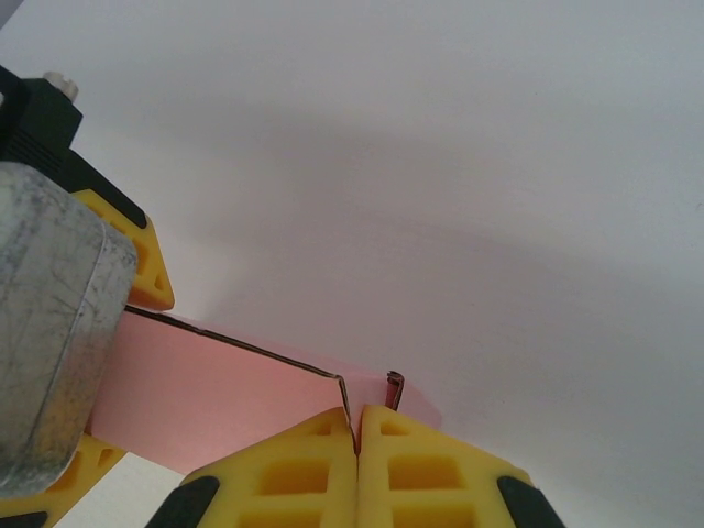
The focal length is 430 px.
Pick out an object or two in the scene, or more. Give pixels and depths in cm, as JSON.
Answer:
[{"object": "box", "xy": [221, 380], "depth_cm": 11.8}]

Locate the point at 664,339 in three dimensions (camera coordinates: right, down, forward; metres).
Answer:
(0.131, 0.032, 0.178)

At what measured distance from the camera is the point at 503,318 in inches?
7.99

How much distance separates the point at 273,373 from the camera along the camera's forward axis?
113 millimetres

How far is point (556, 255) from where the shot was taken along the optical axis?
207 millimetres

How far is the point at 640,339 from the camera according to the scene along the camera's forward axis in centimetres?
18.1

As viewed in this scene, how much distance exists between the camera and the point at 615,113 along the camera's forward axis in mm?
225

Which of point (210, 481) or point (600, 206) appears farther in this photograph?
point (600, 206)

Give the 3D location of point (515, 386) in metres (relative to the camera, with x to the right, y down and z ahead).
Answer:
(0.072, 0.055, 0.190)

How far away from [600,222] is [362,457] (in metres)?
0.187

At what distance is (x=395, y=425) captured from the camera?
0.082 m

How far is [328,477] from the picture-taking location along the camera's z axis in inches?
2.59

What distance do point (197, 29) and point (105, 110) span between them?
0.111 metres

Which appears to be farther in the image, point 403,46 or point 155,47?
point 155,47

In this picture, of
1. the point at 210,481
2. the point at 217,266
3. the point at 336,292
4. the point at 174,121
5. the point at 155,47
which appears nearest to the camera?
the point at 210,481

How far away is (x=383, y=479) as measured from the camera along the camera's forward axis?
0.210ft

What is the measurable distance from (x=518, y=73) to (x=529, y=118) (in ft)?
0.114

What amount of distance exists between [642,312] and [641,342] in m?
0.013
